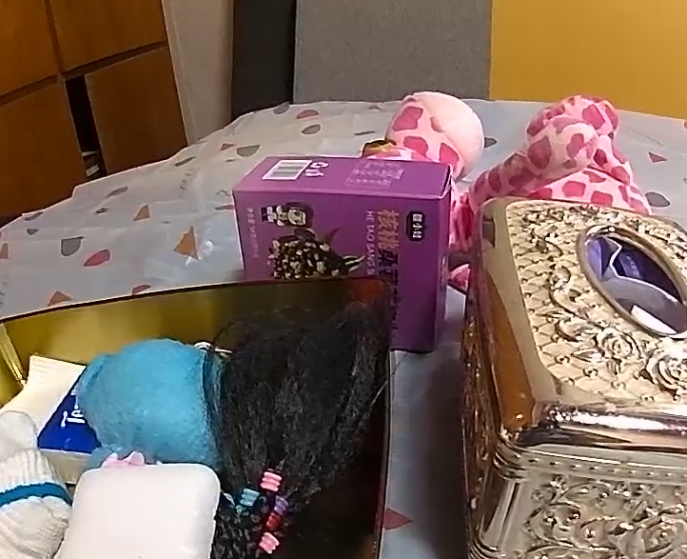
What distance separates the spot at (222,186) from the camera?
64 cm
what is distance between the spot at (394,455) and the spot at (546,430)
13 cm
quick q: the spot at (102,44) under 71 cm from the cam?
no
